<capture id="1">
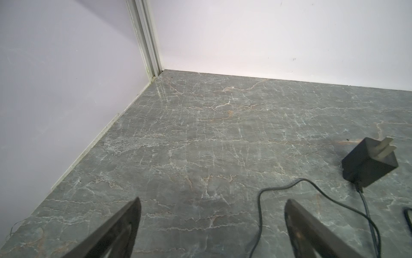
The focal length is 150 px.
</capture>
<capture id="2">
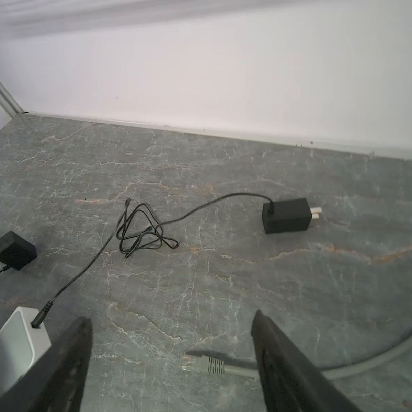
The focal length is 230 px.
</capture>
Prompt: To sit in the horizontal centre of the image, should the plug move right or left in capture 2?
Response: left

